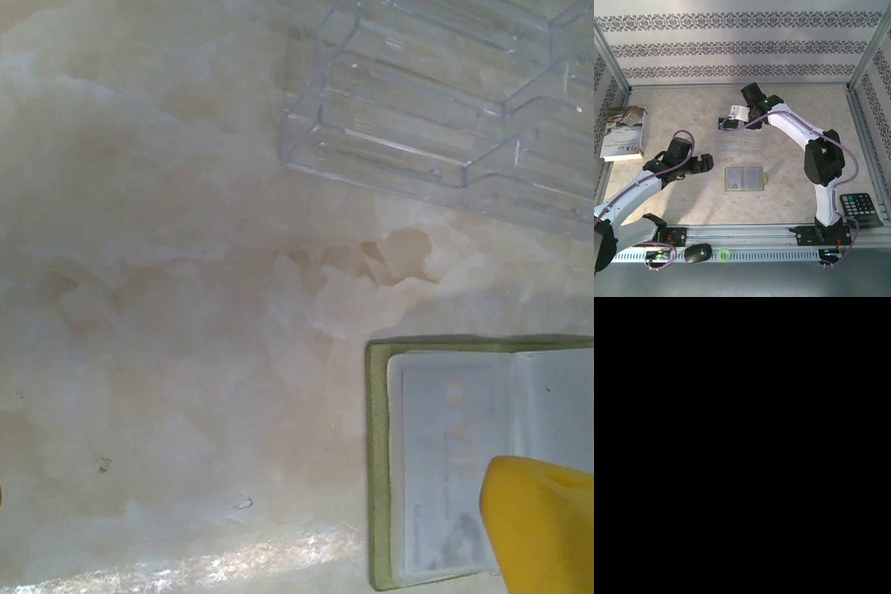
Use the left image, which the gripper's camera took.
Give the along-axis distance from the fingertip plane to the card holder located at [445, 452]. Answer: 9.4 centimetres.
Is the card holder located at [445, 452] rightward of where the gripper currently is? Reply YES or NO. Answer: YES.
